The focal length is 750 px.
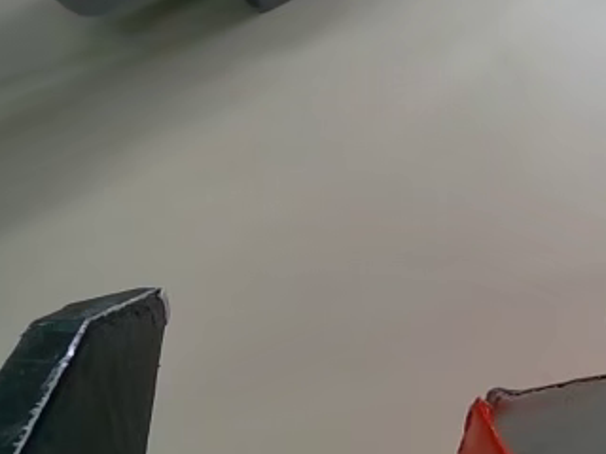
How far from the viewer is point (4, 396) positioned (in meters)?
0.067

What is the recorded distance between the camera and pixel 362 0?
0.366 metres

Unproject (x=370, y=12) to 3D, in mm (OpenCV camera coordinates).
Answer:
(32, -101, 358)

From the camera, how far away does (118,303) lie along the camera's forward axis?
3.46 inches

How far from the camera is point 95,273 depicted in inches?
10.25

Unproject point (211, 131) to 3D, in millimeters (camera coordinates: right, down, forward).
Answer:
(-37, -38, 308)

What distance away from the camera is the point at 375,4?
36.3 cm

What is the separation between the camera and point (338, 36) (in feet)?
1.138

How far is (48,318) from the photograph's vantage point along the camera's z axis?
0.080m

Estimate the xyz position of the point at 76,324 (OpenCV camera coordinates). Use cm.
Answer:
(-2.3, 1.0, 7.8)

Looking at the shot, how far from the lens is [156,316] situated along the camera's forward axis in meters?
0.102

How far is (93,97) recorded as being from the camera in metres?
0.334
